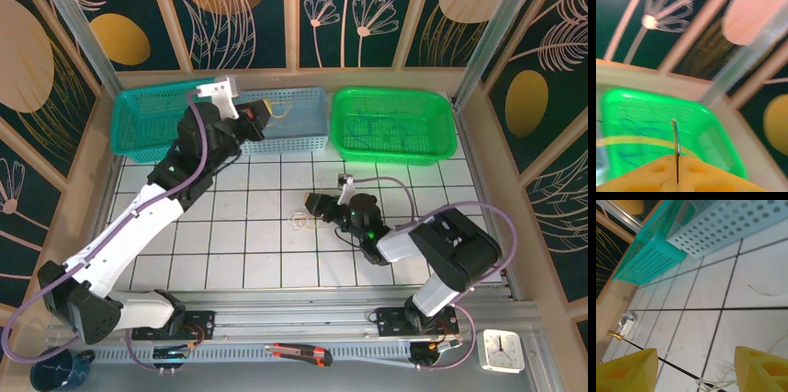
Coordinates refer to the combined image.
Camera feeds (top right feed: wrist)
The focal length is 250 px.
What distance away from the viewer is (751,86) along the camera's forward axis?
84.6 centimetres

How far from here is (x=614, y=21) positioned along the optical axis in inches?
20.54

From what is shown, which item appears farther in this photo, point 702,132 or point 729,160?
point 702,132

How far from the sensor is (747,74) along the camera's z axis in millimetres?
858

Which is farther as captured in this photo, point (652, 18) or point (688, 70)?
point (688, 70)

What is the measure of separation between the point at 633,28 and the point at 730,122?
1.596 feet

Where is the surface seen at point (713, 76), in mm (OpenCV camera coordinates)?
(74, -70, 876)

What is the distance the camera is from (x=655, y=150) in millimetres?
648

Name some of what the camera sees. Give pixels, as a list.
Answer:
- thin cable [675,140]

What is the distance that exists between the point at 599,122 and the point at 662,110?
0.602 feet

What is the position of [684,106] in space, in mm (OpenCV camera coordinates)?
(-22, 31, 721)

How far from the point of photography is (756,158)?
808 millimetres

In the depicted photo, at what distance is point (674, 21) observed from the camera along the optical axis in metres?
0.600

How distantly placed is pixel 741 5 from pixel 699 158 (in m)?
0.441

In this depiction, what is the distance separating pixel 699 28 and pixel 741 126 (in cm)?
37.1

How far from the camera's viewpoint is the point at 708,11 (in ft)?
2.065

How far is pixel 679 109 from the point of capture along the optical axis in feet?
2.356
